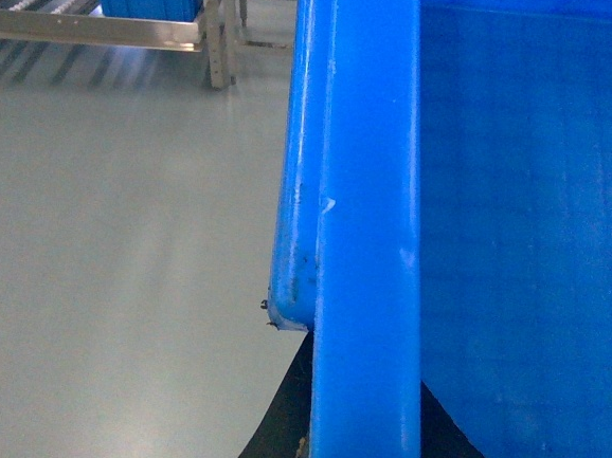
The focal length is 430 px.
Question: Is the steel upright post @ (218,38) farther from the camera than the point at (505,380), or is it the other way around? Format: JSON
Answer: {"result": "steel upright post @ (218,38)"}

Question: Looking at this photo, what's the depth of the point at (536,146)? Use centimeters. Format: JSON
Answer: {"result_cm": 25.0}

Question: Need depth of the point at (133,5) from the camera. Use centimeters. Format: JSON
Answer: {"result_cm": 148.4}

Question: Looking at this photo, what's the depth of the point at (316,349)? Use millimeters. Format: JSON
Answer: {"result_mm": 63}

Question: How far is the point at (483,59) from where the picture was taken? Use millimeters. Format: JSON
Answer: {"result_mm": 260}

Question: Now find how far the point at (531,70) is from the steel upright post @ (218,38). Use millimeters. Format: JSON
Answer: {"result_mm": 1623}

